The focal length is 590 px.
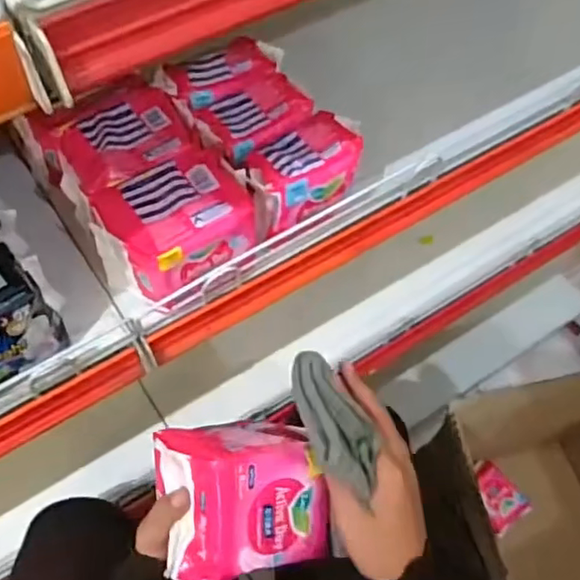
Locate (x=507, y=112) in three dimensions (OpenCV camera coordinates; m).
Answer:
(0.224, -0.182, 0.654)

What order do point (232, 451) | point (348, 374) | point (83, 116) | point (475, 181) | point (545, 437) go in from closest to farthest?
point (232, 451) < point (348, 374) < point (83, 116) < point (475, 181) < point (545, 437)

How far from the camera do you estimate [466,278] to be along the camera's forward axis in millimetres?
835

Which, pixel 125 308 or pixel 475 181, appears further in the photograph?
pixel 475 181

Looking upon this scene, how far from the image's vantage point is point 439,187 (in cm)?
64.9

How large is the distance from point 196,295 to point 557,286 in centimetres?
96.7

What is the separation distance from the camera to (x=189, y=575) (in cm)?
37.5

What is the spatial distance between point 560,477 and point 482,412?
1.538ft

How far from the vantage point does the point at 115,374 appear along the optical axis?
518mm

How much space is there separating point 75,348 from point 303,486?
223 millimetres

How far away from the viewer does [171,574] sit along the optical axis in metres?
0.38

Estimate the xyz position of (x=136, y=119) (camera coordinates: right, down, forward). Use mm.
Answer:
(-138, -150, 536)

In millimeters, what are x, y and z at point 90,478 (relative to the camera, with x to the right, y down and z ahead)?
(-258, 244, 732)

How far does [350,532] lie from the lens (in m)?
0.40

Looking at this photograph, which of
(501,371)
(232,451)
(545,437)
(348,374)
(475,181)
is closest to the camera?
(232,451)

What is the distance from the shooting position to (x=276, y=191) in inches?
19.90

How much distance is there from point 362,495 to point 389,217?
0.31 m

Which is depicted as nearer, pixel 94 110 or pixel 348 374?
pixel 348 374

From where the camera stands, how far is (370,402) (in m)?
0.45

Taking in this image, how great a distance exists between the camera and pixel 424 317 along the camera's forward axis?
0.82m

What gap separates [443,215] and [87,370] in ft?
2.01

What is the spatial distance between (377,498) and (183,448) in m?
0.14

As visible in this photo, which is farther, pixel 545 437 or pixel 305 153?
pixel 545 437
